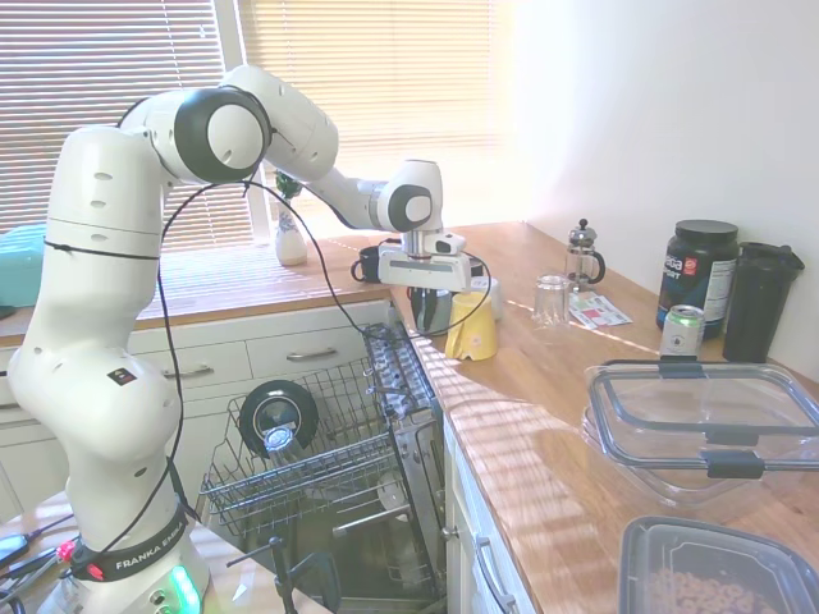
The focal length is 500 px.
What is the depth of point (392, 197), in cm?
87.5
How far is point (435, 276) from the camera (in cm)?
101.4
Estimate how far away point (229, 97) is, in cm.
55.2
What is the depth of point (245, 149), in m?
0.56
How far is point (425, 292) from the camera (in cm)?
104.4
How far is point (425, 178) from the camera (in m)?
0.94
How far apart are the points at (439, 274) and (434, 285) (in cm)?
2.8
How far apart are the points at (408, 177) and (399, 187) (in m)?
0.04
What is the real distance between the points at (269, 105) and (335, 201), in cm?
29.4
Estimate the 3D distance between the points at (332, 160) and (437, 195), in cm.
27.4
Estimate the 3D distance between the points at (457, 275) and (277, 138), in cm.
44.9
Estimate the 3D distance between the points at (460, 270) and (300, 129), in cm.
42.2
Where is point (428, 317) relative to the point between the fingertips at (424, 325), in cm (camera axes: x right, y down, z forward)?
0.7, -1.7, -2.3
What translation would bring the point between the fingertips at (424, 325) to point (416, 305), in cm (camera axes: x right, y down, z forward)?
-1.7, -4.4, -2.0
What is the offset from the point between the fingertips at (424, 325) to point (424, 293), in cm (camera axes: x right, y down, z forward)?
-0.1, -6.8, -3.8
